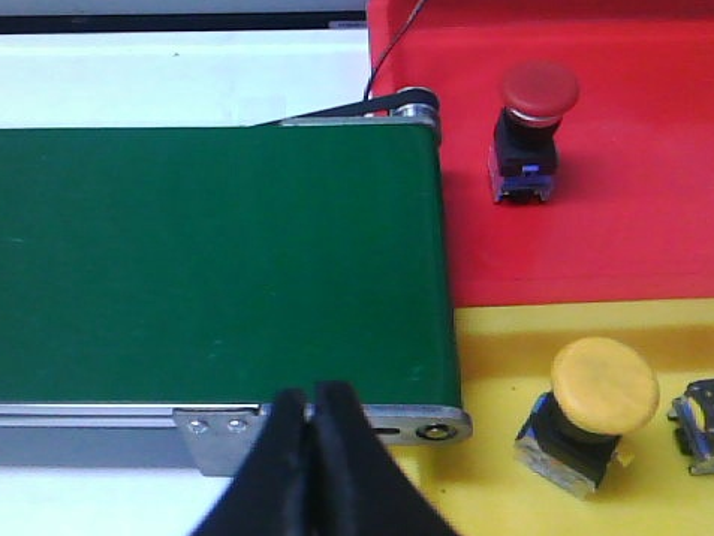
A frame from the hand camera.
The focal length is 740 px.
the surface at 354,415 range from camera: 101 mm
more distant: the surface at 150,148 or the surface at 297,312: the surface at 150,148
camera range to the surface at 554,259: 396 mm
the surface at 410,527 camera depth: 75 mm
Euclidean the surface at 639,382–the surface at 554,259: 129 mm
